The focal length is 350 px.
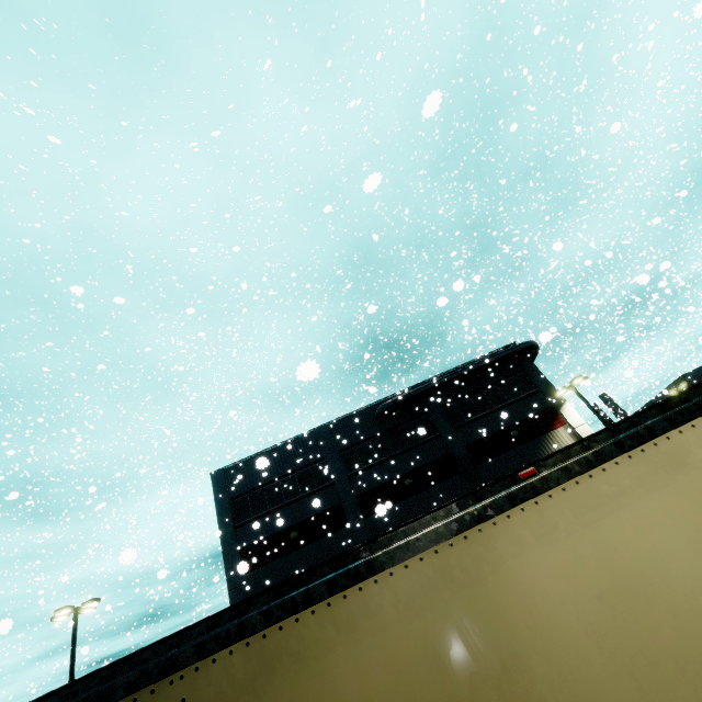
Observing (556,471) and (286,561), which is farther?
(286,561)

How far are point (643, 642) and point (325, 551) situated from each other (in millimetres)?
22218

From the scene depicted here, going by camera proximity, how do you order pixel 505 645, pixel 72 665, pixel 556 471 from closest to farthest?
pixel 505 645
pixel 556 471
pixel 72 665

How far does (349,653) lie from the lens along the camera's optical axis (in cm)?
230

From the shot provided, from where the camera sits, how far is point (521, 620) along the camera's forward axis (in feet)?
7.47

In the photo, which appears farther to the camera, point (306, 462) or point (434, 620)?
point (306, 462)

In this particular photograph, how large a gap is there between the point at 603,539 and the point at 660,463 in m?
0.78

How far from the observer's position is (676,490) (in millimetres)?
2562

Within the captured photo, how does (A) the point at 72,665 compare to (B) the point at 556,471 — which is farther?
(A) the point at 72,665

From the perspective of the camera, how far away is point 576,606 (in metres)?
2.28

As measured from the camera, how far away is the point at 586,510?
257 cm

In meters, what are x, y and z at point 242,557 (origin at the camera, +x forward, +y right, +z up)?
(21.88, -6.73, -12.89)

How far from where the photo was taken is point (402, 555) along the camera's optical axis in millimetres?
2561

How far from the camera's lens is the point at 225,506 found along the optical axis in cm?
2359

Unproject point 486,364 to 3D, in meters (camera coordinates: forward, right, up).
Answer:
(25.64, 9.90, -1.00)

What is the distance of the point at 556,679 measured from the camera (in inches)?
82.8

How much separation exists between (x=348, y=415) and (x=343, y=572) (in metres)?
23.9

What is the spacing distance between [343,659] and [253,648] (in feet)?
2.04

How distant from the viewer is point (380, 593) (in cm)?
246

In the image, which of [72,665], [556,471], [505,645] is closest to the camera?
[505,645]

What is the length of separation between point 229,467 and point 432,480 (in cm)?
1426

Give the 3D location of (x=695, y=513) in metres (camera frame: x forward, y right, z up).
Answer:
(2.47, 2.42, -1.14)

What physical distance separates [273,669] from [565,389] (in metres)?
26.5
